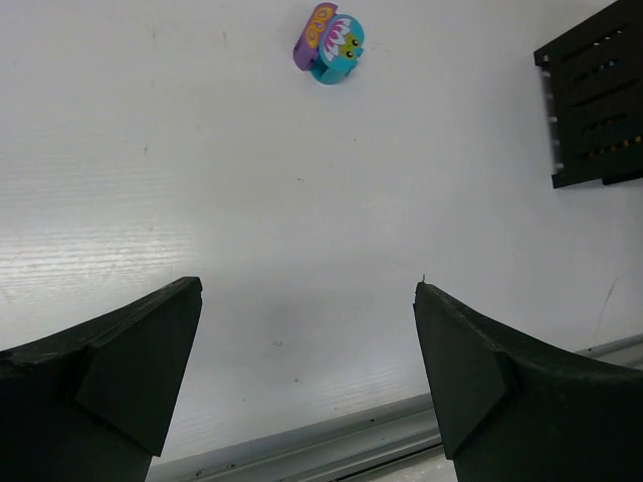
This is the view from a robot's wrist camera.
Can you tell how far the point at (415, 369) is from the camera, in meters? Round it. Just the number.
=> 0.42
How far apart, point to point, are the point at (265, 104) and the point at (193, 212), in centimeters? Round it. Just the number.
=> 13
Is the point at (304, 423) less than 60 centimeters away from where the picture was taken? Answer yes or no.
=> yes
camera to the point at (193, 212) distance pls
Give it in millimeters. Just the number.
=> 354
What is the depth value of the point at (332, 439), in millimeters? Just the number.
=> 390
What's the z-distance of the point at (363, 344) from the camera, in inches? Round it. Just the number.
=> 16
